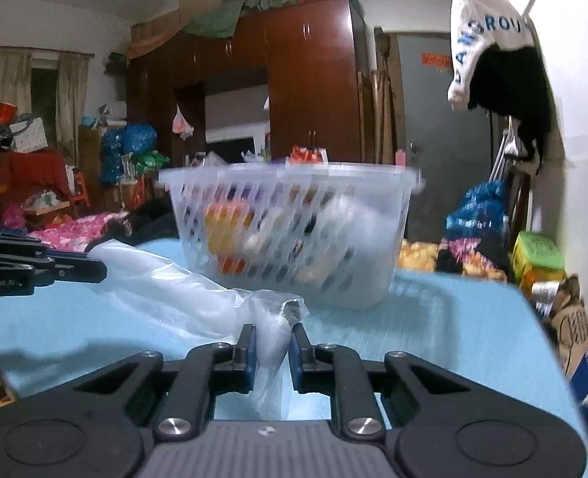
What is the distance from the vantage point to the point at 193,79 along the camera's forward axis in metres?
2.853

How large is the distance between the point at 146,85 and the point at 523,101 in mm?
3531

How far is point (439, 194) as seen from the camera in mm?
2515

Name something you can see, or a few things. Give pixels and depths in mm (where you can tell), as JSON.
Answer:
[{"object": "translucent slotted basket", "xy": [297, 234], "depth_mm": 301}, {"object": "plastic bag", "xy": [172, 286]}, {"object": "dark wooden wardrobe", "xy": [289, 82], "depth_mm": 2499}, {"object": "light blue table", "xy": [428, 325], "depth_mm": 264}]

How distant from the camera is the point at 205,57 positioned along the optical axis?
2.741 m

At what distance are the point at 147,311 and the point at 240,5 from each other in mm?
3217

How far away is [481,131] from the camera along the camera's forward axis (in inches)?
89.22

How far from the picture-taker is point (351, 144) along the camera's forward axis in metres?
2.435

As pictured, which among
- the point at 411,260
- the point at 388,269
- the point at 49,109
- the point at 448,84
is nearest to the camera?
the point at 388,269

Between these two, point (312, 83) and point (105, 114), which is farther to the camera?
point (105, 114)

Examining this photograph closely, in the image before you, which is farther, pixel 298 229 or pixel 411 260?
pixel 411 260

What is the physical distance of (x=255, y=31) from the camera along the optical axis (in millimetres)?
2481

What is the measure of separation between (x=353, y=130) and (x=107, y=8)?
3521 mm

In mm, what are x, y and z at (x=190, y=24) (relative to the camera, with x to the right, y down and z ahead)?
(-1009, -2219, 2664)

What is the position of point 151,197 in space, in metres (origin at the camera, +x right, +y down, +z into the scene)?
(-1.434, -0.434, 3.032)

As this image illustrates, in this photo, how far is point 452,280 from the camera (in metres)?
0.368

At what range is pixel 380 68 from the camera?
2.622m

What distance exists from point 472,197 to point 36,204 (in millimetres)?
3326
